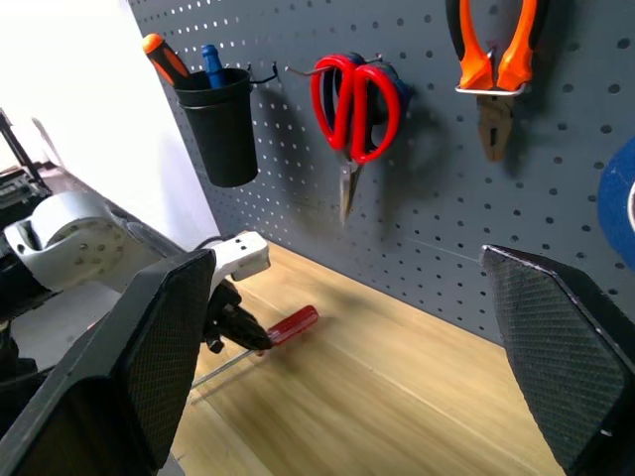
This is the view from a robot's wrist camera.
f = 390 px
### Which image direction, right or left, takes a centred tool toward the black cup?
left

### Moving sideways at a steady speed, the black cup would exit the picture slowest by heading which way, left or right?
right

